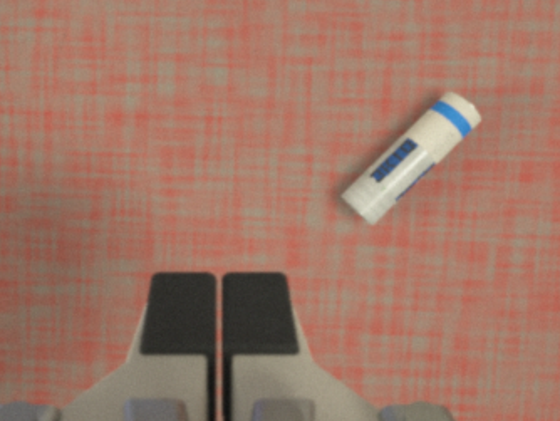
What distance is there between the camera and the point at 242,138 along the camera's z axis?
189mm

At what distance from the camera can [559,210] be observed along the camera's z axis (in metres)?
0.21

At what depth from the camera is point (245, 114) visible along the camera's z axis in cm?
18.8

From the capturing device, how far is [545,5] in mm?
192

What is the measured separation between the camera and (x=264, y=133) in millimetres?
190

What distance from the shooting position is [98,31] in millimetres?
177

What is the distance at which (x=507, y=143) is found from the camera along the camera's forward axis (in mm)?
199

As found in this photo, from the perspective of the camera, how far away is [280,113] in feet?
0.62

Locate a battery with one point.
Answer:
(411, 156)
